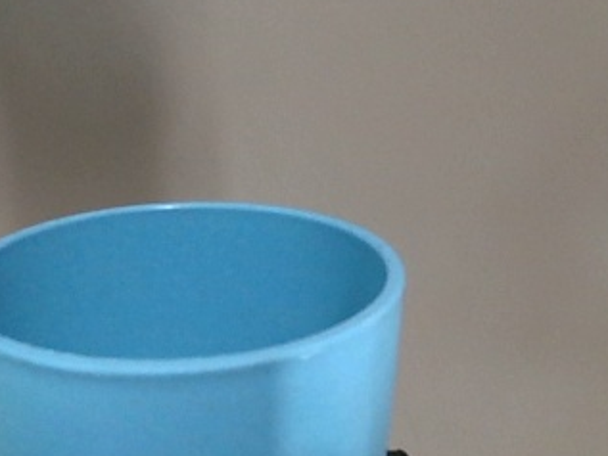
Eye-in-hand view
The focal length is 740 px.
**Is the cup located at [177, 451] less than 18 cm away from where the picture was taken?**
yes

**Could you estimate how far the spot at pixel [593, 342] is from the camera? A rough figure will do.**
39 cm

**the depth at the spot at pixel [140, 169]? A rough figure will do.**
32 cm

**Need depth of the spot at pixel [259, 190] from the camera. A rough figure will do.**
34 cm

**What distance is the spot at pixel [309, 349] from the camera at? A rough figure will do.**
11 cm

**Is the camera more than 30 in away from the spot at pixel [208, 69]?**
no

